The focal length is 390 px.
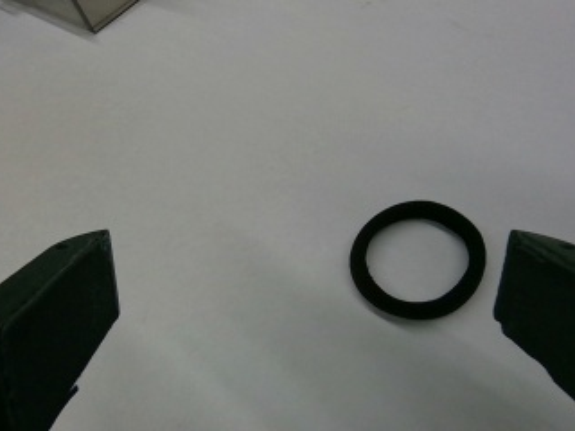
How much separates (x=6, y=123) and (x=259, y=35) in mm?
160

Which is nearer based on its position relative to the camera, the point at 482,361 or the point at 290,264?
the point at 482,361

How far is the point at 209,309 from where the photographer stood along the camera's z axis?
0.140 metres

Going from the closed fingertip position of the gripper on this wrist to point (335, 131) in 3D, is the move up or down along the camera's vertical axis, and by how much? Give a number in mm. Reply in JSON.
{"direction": "up", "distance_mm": 46}

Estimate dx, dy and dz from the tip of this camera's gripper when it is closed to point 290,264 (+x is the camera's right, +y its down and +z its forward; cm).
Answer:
(-0.3, 1.2, 3.5)

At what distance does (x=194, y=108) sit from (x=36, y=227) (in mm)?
97

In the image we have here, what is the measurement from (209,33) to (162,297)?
18.3 cm

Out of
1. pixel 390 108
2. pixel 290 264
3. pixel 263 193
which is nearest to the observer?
pixel 290 264

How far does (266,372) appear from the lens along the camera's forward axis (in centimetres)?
12.6

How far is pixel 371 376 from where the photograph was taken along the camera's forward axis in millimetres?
122

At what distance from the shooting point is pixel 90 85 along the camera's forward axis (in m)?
0.232

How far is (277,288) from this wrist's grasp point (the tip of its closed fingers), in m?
0.037

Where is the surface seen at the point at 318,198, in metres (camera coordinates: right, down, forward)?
(0.013, -0.007, 0.164)

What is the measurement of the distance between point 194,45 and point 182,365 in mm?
197

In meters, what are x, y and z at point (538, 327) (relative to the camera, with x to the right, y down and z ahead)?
(0.050, 0.022, 0.079)

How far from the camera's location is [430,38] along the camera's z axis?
0.220 meters

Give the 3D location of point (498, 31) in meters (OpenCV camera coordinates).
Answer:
(0.115, -0.101, 0.217)

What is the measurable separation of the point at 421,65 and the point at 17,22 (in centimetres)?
30.6

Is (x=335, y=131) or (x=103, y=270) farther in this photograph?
(x=335, y=131)

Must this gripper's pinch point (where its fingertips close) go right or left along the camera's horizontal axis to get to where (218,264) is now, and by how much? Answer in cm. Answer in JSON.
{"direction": "left", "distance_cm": 3.0}

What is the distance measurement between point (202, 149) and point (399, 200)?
9.5 cm

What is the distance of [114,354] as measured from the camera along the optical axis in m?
0.134

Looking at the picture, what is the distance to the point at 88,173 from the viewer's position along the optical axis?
7.39 inches

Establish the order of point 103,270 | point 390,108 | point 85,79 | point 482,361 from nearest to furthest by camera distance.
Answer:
point 103,270
point 482,361
point 390,108
point 85,79

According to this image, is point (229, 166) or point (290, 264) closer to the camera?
point (290, 264)

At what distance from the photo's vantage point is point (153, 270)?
0.500 ft

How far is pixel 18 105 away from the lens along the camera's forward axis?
0.754 feet
